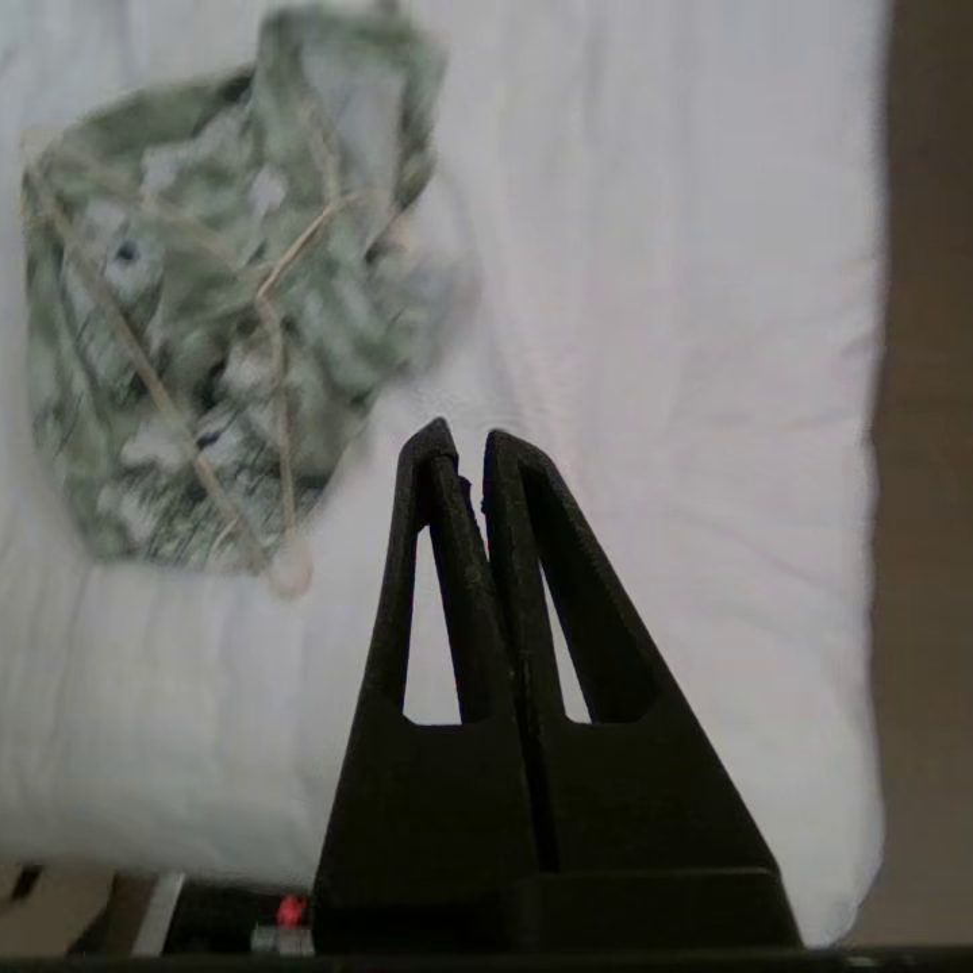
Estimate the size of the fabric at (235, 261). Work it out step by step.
Physical span ≈ 38.3 cm
Endpoints: (230, 74), (245, 567)
Apparent span = √((245 - 230)² + (567 - 74)²) = 493 px
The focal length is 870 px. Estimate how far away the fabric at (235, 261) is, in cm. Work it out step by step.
Depth = focal length · physical span / apparent span = 870 · 38.3 / 493 = 67.6 cm
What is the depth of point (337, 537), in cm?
64.1
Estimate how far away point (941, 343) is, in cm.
113.8
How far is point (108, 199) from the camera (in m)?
0.643
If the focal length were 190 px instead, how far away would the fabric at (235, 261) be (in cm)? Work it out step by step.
Depth = focal length · physical span / apparent span = 190 · 38.3 / 493 = 14.8 cm
